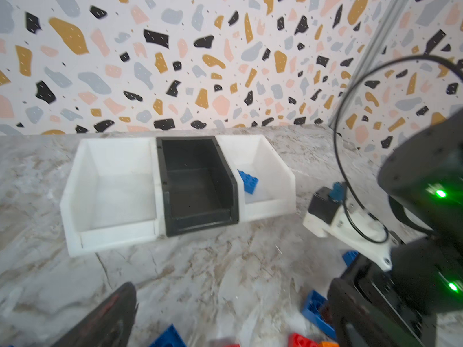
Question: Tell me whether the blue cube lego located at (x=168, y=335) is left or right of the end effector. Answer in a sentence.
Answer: To bring the tool in line with the blue cube lego located at (x=168, y=335), nudge it left.

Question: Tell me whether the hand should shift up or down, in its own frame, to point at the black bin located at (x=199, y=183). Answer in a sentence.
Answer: To aim directly at the black bin located at (x=199, y=183), the end effector must shift, in its own frame, down.

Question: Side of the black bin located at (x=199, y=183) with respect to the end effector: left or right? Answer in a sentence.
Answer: Relative to my fingers, the black bin located at (x=199, y=183) is on my left.

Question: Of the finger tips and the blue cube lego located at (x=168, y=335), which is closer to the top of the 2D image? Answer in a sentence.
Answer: The finger tips are nearer the top of the 2D image than the blue cube lego located at (x=168, y=335).

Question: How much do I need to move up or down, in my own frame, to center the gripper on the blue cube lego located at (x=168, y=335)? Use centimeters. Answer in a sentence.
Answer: Aligning the fingers with the blue cube lego located at (x=168, y=335), as seen in the wrist camera, takes a vertical move of 15.7 centimeters down.

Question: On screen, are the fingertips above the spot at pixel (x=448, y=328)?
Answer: Yes.

